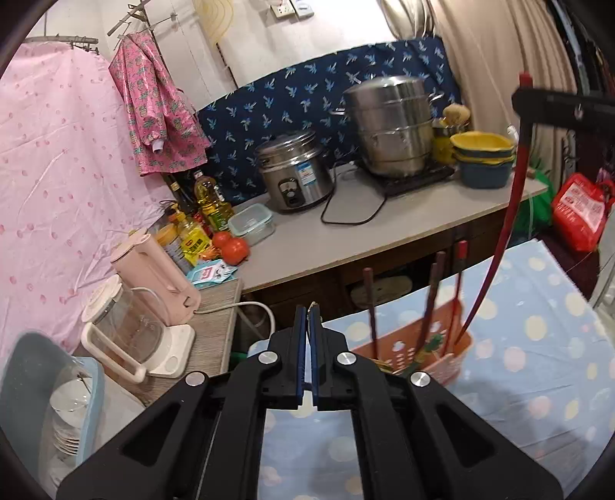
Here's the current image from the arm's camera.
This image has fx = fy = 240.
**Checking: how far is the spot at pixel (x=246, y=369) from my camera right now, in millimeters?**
About 69 millimeters

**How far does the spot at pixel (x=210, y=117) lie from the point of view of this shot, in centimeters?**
About 84.6 centimeters

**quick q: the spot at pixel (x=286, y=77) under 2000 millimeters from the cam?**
Yes

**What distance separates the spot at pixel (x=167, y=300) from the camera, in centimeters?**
About 48.5 centimeters

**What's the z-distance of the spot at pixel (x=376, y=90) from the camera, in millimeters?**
About 536 millimeters

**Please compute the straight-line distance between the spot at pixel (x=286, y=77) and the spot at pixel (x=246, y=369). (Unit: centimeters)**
About 102.1 centimeters

